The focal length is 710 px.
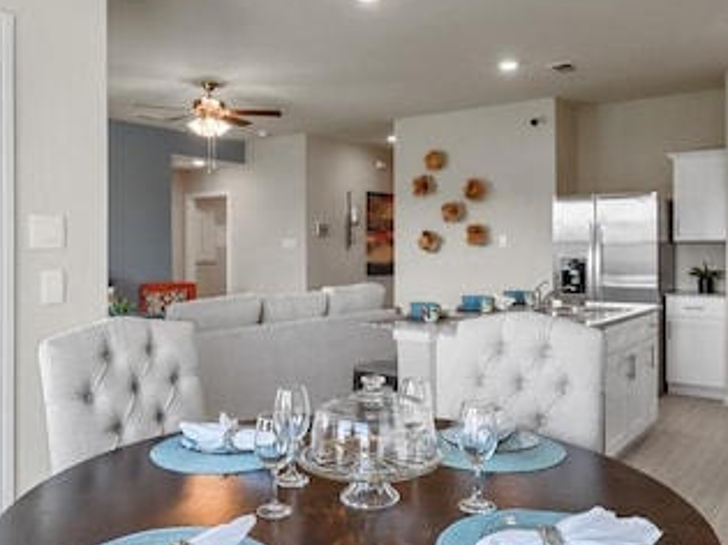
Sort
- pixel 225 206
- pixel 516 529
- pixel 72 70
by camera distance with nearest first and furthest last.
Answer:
1. pixel 516 529
2. pixel 72 70
3. pixel 225 206

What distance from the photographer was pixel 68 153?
2.47m

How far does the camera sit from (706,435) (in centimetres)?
485

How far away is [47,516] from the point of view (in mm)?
1281

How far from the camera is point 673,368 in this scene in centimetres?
613

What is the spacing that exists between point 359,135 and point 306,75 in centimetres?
322

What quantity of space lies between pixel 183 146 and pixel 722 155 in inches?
230

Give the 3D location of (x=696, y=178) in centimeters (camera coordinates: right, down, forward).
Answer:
(287, -82, 614)

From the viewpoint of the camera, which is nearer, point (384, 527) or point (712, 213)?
point (384, 527)

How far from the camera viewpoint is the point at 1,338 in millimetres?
2268

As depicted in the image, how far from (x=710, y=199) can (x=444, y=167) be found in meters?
2.62

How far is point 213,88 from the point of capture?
6337 mm

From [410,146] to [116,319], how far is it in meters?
6.12

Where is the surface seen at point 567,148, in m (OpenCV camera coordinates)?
(2.03, -1.24, 7.07)

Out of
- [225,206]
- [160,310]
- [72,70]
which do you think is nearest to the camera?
[72,70]

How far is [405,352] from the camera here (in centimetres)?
376

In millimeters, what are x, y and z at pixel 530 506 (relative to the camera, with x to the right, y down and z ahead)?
(304, 428, 1328)

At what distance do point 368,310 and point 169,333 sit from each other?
10.3 feet

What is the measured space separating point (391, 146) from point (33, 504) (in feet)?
30.0

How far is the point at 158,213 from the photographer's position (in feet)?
26.7

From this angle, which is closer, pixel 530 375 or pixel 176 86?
pixel 530 375

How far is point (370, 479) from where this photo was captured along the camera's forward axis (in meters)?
1.29
